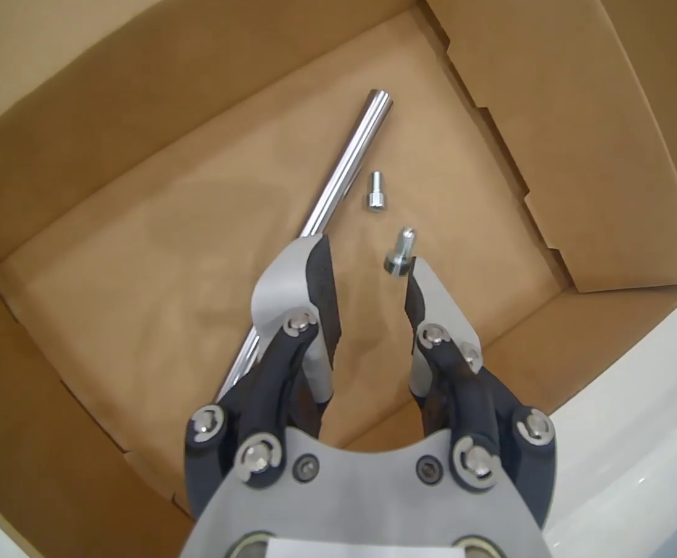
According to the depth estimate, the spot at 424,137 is 168 mm from the camera.
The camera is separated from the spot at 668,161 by 111 mm.
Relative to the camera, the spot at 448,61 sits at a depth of 165 mm.
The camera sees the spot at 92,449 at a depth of 150 mm.
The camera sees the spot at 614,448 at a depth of 222 mm.
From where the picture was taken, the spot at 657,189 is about 120 mm away.
